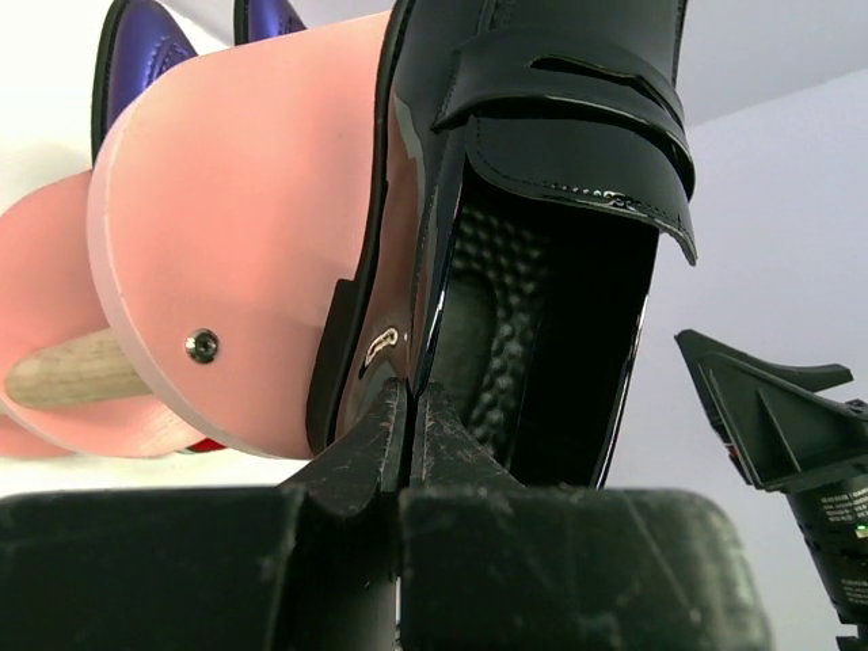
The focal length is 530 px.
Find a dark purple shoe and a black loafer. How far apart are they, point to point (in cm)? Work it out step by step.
Dark purple shoe: pixel (261, 19), depth: about 37.4 cm
Black loafer: pixel (535, 166), depth: about 12.8 cm
Difference across the image: about 23.6 cm
Depth difference = 37.4 - 12.8 = 24.6 cm
Distance = sqrt(difference across the image^2 + depth difference^2) = sqrt(23.6^2 + 24.6^2) = 34.1 cm
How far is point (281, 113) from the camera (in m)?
0.229
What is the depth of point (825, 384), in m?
0.373
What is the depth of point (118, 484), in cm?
47.8
